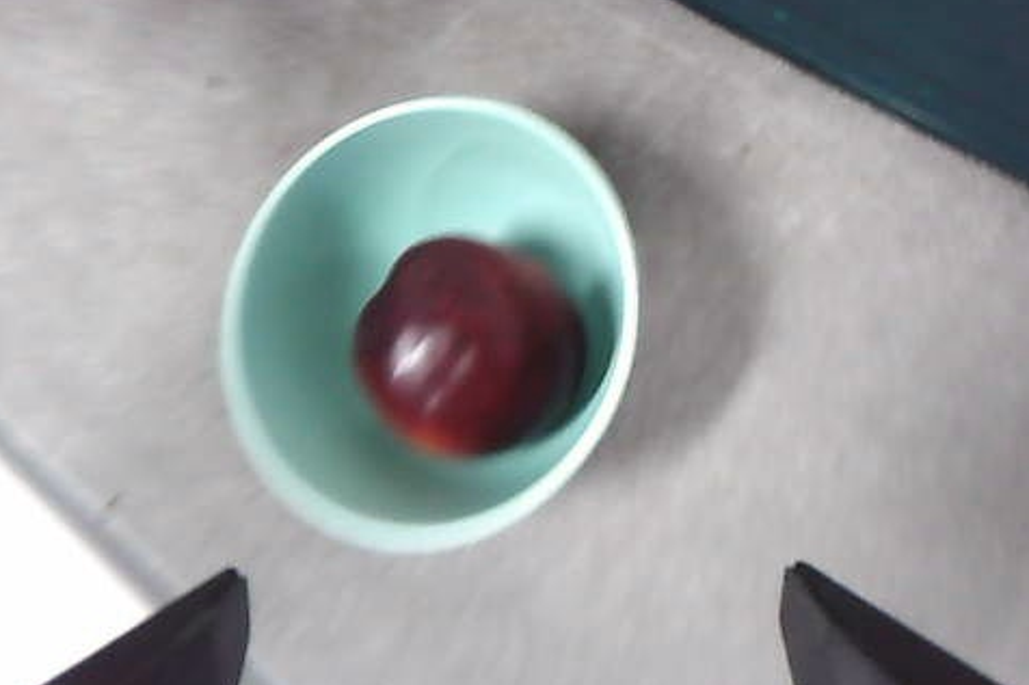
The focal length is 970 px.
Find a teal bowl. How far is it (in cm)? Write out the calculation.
Location: (433, 167)
Edge pixels: (429, 98), (429, 549)
Size in pixels = 549 − 98 = 451 px
Real size ≈ 12.6 cm
Distance from the camera = focal length × real size / size in pixels = 970 × 12.6 / 451 = 27.1 cm
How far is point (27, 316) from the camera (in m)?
0.377
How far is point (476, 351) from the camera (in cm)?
25.5
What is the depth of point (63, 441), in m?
0.363
